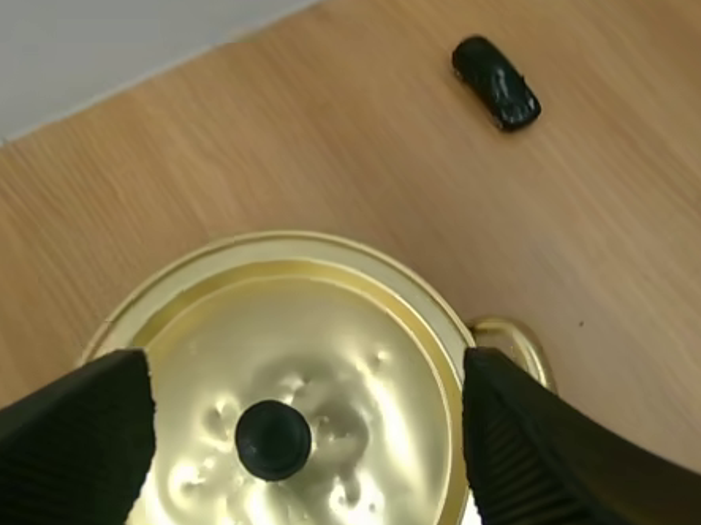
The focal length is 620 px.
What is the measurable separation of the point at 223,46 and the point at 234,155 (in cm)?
8.2

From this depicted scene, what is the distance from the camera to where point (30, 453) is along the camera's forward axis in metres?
0.085

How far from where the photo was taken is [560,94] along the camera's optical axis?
0.381m

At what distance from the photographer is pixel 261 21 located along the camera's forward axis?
39.3 centimetres

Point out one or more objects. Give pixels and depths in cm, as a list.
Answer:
- lid [347,362]: 24.7 cm
- knob [274,440]: 21.1 cm

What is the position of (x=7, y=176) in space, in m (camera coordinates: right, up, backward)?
(-0.197, 0.050, -0.355)

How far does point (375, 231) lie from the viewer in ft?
1.137

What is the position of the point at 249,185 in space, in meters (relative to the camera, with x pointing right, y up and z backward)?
(-0.058, 0.045, -0.356)

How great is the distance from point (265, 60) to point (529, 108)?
168 millimetres

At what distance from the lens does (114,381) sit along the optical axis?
108 millimetres

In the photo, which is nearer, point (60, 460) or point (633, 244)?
point (60, 460)

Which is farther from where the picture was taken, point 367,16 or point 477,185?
point 367,16

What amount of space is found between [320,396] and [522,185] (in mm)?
189

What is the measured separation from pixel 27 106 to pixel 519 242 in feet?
0.951

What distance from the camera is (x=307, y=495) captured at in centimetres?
22.9

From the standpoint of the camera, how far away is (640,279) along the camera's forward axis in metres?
0.339

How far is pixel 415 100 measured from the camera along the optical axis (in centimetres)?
37.8

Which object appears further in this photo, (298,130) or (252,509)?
(298,130)
